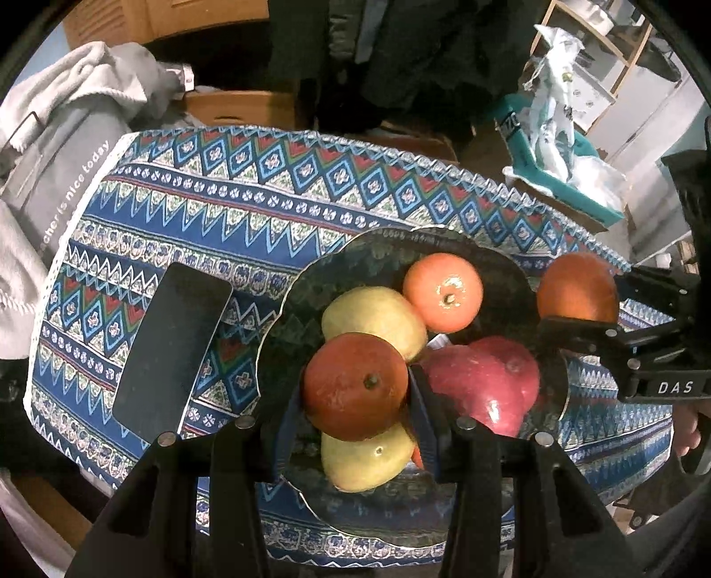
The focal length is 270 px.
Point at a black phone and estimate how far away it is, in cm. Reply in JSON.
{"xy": [173, 347], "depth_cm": 18.6}
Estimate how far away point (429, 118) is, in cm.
57.8
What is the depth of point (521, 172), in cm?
37.8
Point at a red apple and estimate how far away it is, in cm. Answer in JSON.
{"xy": [485, 383], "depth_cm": 11.6}
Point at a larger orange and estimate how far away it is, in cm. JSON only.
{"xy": [578, 289], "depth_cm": 11.3}
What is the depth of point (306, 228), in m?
0.242
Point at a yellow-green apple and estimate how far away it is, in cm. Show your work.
Pixel: (371, 318)
Endpoints: (327, 308), (426, 331)
Size in the image = √((426 - 327)² + (331 - 308)²) = 102 px
Actual size ≈ 6.6 cm
Distance = focal length × actual size / size in the image = 270 × 6.6 / 102 = 17.5 cm
